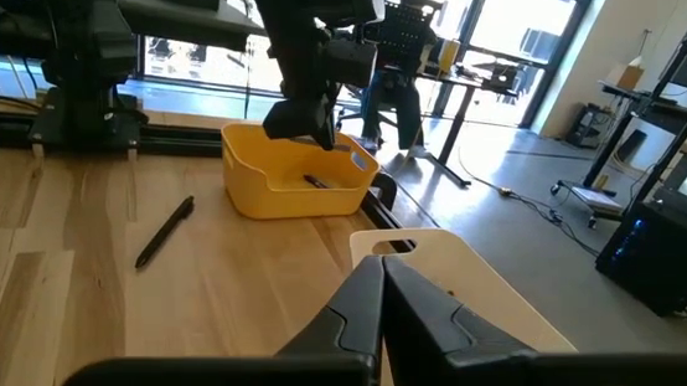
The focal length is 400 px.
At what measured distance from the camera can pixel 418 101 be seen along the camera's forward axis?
9.863ft

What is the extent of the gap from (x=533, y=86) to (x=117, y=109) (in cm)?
538.6

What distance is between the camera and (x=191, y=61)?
3.304 metres

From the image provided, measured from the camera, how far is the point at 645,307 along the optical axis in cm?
219.1

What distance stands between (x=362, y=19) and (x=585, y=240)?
294.6cm

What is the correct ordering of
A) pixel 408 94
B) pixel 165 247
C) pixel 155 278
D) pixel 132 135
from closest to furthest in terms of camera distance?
pixel 155 278 → pixel 165 247 → pixel 132 135 → pixel 408 94

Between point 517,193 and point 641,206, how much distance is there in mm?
1028

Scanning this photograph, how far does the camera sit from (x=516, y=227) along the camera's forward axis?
269.4cm

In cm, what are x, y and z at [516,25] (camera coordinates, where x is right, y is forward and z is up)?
(194.6, 451.8, 188.2)

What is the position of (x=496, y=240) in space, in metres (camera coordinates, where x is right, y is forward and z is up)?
(0.944, 2.454, -0.291)

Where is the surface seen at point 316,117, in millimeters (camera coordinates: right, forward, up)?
(-30, 454, 84)

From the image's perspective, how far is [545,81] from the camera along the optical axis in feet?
16.653

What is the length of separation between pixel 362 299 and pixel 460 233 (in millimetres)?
2433

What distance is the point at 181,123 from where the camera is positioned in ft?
2.287

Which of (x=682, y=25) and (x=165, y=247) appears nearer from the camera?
(x=165, y=247)

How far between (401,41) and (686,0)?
172.76 inches

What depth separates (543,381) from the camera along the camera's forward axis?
0.034 metres

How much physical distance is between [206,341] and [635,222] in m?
2.690

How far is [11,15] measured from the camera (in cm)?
74.8

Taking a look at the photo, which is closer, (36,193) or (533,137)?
(36,193)

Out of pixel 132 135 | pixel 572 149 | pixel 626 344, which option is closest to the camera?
pixel 132 135

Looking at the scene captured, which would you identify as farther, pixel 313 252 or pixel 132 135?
pixel 132 135

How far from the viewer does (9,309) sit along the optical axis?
31.2 cm
